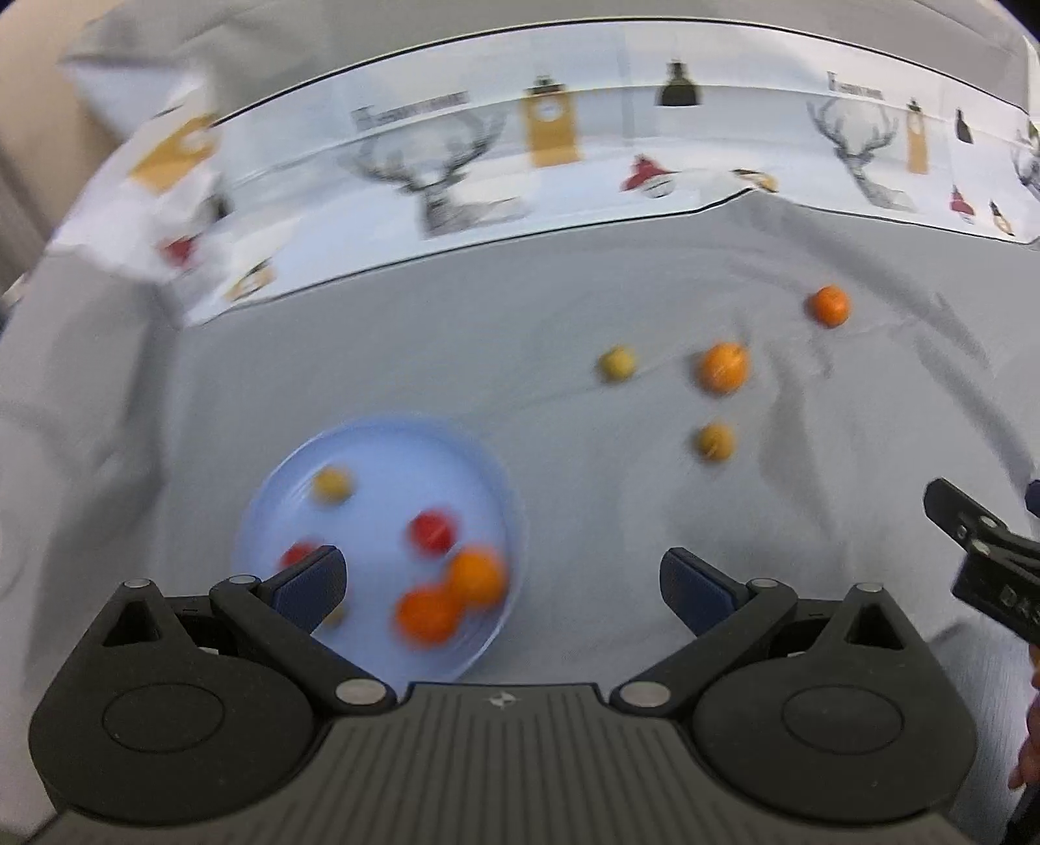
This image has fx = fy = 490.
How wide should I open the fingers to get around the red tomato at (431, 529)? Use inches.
roughly 1.2 inches
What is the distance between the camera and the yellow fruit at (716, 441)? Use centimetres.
31.2 centimetres, roughly.
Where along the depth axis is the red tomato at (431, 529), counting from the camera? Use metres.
Maybe 0.290 metres.
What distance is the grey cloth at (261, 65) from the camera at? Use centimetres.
I'd estimate 36.7 centimetres.
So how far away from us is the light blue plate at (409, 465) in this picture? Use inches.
I'd estimate 13.0 inches.
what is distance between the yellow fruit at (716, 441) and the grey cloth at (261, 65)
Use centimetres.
It comes to 58.8 centimetres.
